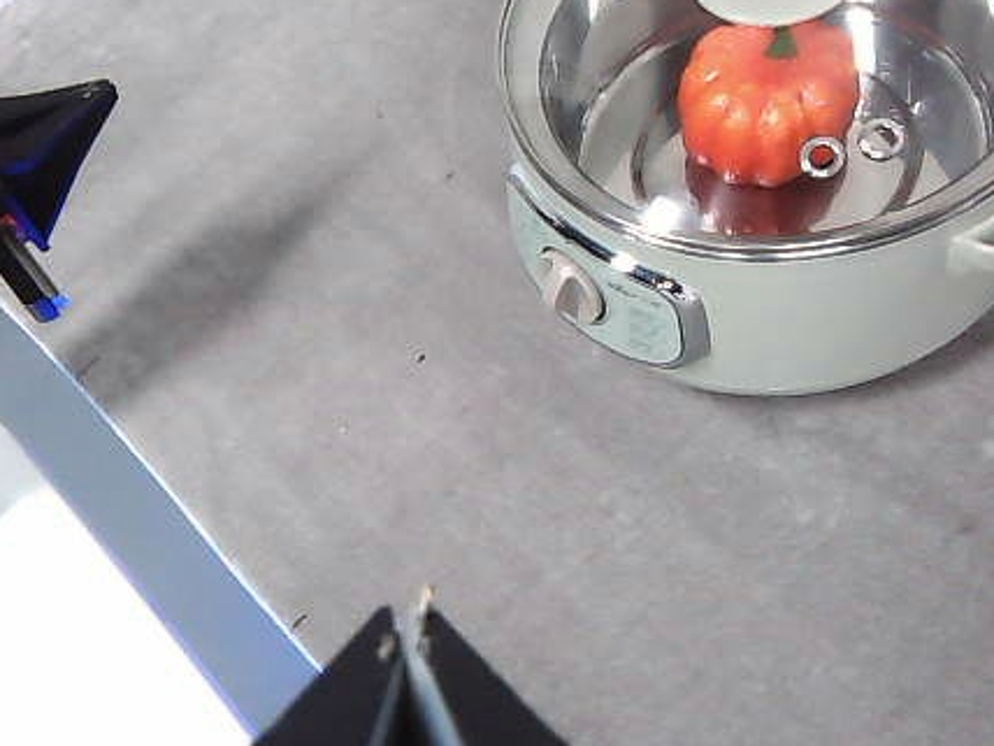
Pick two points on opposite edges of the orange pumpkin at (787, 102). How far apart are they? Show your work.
Physical size ≈ 7.9 cm
Endpoints: (679, 109), (857, 99)
Size in the image = √((857 − 679)² + (109 − 99)²) = 178 px
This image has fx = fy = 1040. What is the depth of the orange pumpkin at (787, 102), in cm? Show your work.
Depth = focal length × physical size / size in the image = 1040 × 7.9 / 178 = 46.2 cm
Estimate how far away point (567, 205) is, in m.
0.441
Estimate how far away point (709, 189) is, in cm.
52.3
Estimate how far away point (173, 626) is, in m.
0.544
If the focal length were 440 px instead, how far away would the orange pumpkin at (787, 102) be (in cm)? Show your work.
Depth = focal length × physical size / size in the image = 440 × 7.9 / 178 = 19.5 cm
